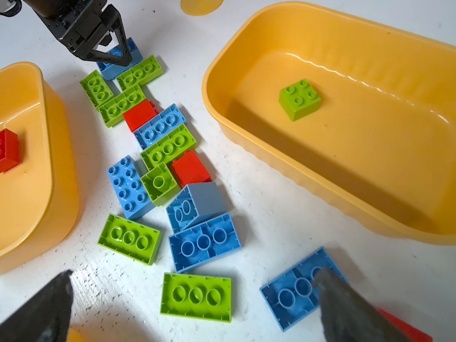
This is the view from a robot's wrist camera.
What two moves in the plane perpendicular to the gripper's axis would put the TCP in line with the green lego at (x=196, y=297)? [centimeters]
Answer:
0.2 cm right / 13.3 cm down
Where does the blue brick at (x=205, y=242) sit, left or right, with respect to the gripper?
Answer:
right
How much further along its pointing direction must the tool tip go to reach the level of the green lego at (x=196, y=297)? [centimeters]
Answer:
approximately 8.1 cm
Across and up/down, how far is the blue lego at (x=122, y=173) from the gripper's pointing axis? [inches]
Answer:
3.2 in left / 2.8 in down
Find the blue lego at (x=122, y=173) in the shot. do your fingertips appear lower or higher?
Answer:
lower
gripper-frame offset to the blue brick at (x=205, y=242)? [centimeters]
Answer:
1.2 cm right / 10.0 cm down / 11.1 cm forward
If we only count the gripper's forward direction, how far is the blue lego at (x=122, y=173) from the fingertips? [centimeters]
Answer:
approximately 17.8 cm
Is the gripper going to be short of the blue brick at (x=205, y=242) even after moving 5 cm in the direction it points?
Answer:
yes
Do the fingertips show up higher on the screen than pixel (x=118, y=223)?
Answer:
no
